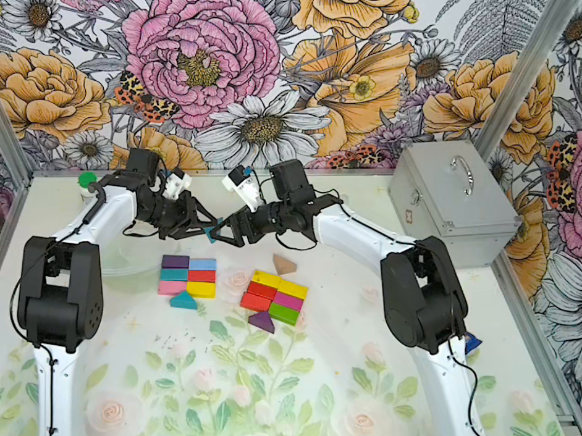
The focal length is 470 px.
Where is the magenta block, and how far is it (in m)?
(280, 298), 0.990 m
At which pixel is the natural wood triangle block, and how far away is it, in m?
(283, 265), 1.040 m
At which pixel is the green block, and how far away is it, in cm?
(287, 315), 97.6 cm
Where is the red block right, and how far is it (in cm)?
(267, 292), 99.8 cm
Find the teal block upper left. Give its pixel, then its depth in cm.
(184, 299), 98.7 cm
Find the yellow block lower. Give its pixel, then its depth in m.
(200, 289), 0.999 m
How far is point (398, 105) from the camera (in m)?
1.120
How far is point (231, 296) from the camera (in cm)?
100.8
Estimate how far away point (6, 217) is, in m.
1.212
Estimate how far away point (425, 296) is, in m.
0.607
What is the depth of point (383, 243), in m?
0.657
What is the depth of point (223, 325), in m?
0.965
